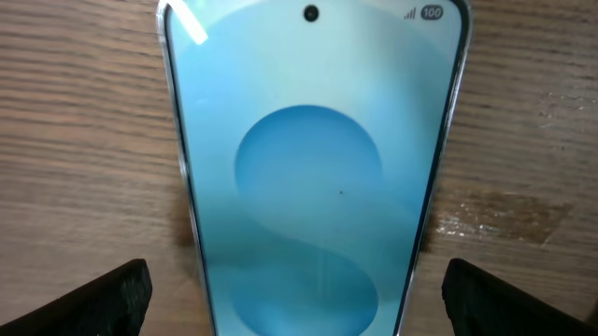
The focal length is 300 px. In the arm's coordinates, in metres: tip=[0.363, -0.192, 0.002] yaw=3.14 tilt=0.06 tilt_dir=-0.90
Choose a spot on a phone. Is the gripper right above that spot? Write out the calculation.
Phone: at (314, 82)
Where the gripper would land: (297, 262)
Gap right in the picture: about 0.004 m
Gap up in the picture: about 0.058 m
Picture right, in the arm's axes = (cos(yaw), sin(yaw)) = (cos(3.14), sin(3.14)) = (-1.000, 0.002)
Picture up, in the arm's axes = (-sin(yaw), cos(yaw)) = (-0.002, -1.000)
Move = gap right * picture right + gap up * picture up = 0.004 * (-1.000, 0.002) + 0.058 * (-0.002, -1.000) = (-0.004, -0.058) m
New position = tip + move = (0.363, -0.192) + (-0.004, -0.058) = (0.359, -0.250) m
Distance to move = sqrt((-0.004)^2 + (-0.058)^2) = 0.058 m
Lined up (within 0.02 m)? 0.058 >= 0.02, so no
